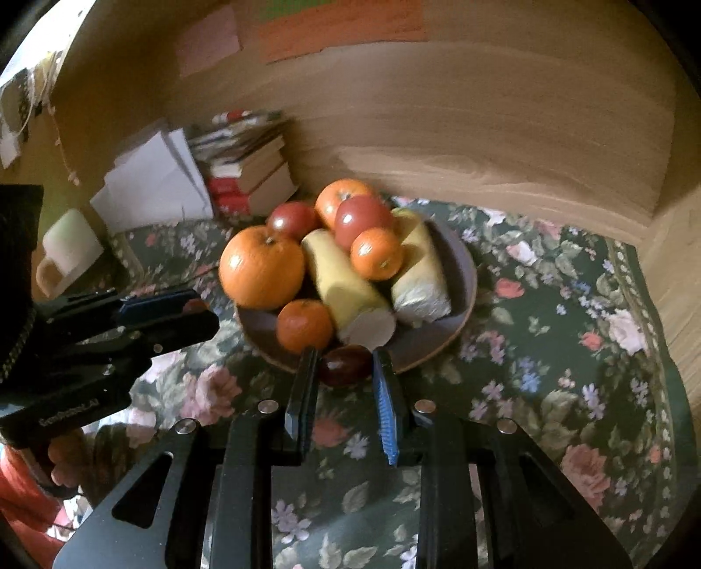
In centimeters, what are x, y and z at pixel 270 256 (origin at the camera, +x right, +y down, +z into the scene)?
(-4.9, -2.3, 17.9)

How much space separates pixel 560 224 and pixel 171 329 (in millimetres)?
372

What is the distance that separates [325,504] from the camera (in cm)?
11.2

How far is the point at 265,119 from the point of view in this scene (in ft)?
0.922

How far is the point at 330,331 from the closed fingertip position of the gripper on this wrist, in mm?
38

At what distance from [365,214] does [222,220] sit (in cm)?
19.6

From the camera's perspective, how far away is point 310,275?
20.4 cm

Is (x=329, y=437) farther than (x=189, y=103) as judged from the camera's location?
No

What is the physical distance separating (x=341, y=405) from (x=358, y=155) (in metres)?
0.288

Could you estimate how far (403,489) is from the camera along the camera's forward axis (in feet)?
0.370

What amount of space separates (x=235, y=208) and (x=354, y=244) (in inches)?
8.52

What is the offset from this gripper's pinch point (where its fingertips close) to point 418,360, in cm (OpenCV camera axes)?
(4.3, 0.4, 2.0)

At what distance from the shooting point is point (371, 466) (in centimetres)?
12.5

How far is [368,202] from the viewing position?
189 millimetres

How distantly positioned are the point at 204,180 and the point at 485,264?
341mm

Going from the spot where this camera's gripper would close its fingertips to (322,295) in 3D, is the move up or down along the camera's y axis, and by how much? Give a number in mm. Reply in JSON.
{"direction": "up", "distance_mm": 33}

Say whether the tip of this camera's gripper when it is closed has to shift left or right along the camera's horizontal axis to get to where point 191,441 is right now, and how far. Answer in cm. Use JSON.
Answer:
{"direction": "left", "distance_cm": 4.3}

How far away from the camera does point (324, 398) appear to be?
162 millimetres

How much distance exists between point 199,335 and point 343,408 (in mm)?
94

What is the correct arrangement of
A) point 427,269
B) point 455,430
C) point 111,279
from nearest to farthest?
point 455,430 < point 427,269 < point 111,279

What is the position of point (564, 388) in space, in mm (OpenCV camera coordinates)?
(152, 67, 130)

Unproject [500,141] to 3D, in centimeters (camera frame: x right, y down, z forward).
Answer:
(16.9, -16.0, 22.3)

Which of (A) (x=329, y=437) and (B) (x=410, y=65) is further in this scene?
(B) (x=410, y=65)

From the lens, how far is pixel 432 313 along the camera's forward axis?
0.169 metres

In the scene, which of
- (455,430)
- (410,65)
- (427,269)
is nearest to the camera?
(455,430)

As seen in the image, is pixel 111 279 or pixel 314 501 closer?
pixel 314 501

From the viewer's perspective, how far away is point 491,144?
0.755 ft
